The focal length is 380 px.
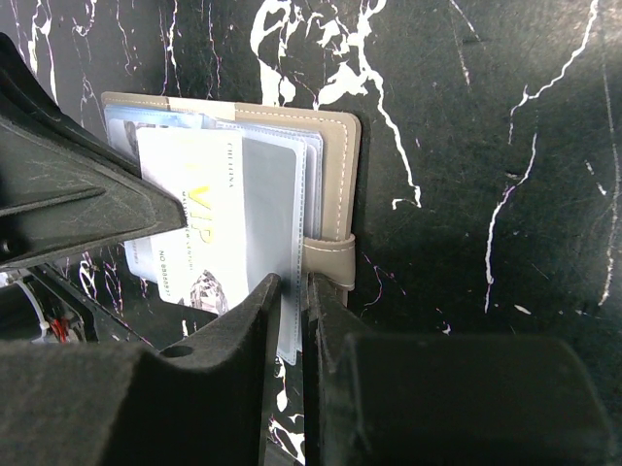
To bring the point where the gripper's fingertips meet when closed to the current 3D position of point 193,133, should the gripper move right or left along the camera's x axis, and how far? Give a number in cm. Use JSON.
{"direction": "left", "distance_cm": 4.1}

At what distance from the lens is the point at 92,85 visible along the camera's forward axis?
22.1cm

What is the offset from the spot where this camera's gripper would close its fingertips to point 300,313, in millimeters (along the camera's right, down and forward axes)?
(4, 14, 6)

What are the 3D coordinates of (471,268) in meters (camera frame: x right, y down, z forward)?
(0.050, 0.010, 0.118)

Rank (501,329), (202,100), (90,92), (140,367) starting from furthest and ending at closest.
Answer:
1. (90,92)
2. (202,100)
3. (501,329)
4. (140,367)

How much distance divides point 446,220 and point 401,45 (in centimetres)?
5.4

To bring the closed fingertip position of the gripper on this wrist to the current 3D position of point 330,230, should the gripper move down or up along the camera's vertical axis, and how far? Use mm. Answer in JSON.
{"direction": "up", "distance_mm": 19}

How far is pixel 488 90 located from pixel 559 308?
6.3 cm

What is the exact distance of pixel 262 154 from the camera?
14.3cm

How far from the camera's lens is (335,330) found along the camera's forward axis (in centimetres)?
8.6

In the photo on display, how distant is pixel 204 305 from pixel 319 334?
0.400ft

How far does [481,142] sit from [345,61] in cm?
5.0

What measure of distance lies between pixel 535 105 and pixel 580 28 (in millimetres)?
18

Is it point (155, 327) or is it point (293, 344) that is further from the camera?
point (155, 327)

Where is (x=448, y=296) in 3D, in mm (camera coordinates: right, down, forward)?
(45, 20, 125)

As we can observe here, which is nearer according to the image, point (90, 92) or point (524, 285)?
point (524, 285)

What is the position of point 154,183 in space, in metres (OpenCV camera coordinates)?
(-0.073, -0.024, 0.176)

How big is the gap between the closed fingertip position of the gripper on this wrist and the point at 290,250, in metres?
0.011

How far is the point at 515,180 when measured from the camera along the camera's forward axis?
10.4 cm

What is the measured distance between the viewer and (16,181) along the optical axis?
152 mm

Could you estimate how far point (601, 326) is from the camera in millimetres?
101

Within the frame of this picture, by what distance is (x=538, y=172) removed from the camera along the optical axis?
0.100 meters

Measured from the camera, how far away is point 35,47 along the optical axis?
0.251 metres

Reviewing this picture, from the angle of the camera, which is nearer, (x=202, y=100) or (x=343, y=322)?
(x=343, y=322)

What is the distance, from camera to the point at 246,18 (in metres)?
0.142

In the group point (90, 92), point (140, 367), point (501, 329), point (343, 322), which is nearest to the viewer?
point (140, 367)

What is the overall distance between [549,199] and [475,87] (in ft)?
0.117
